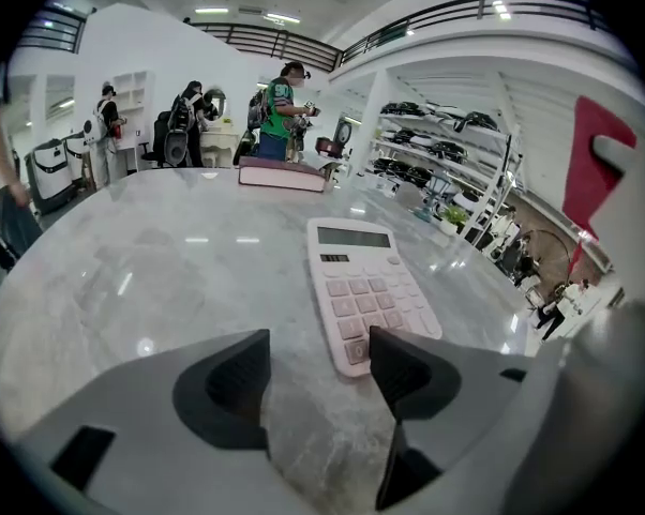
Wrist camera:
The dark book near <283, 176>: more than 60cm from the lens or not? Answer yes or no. No
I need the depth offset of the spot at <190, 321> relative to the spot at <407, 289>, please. -6.5cm
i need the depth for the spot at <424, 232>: 41.7cm
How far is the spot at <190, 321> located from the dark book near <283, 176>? 36.1cm
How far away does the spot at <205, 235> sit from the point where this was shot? 17.2cm
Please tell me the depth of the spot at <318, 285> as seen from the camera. 13.5cm
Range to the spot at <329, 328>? 11.3cm
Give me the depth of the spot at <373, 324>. 12.1cm
